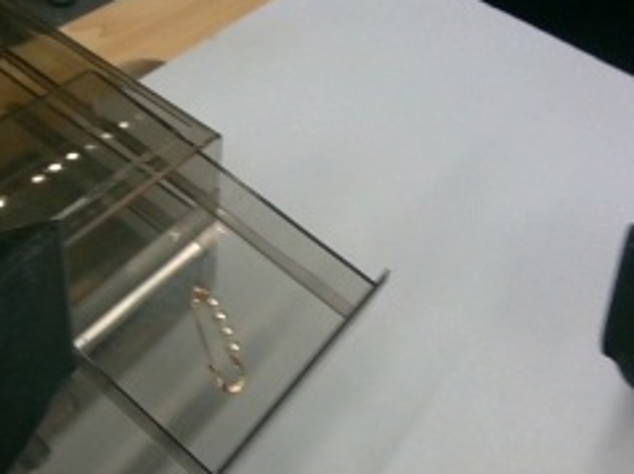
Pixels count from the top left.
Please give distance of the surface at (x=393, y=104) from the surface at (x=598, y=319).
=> 18.0 cm
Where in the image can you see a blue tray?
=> no blue tray in this image
